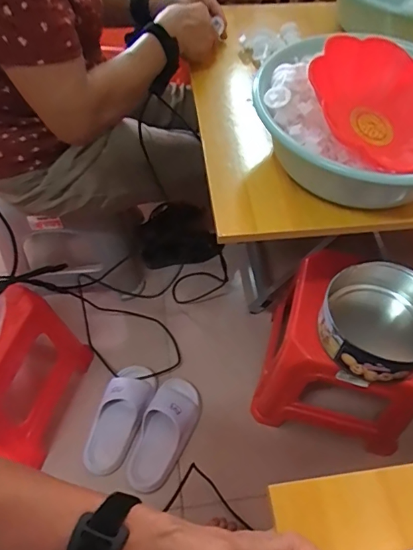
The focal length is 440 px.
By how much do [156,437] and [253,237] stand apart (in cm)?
50.6

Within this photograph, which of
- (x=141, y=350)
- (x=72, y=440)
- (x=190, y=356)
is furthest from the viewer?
(x=190, y=356)

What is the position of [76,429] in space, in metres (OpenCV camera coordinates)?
(-0.282, 0.338, 0.962)

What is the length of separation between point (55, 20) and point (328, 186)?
1.343ft

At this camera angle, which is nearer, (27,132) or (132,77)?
(132,77)

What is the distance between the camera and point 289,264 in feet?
3.52

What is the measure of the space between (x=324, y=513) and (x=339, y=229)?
1.152ft

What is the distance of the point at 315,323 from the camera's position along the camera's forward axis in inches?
29.10

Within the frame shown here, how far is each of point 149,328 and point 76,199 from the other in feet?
1.24

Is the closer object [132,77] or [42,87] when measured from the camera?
[42,87]

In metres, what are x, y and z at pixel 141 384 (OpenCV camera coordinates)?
(-0.138, 0.234, 0.938)

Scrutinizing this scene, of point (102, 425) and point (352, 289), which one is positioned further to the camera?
point (102, 425)

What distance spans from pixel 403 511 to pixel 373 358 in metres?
0.30

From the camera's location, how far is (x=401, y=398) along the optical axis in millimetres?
746

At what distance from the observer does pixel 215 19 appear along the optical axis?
86.3 cm

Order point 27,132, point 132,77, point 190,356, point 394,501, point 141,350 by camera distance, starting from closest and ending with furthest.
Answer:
point 394,501 < point 132,77 < point 27,132 < point 141,350 < point 190,356

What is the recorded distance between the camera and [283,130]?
572 mm

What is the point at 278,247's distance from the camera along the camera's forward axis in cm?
108.2

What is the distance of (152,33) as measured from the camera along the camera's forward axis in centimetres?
72.1

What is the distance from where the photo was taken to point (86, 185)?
805 millimetres

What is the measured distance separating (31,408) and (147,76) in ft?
2.00

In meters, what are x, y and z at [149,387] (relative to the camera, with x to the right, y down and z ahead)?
(-0.121, 0.242, 0.946)

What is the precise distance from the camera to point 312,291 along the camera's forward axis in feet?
2.54
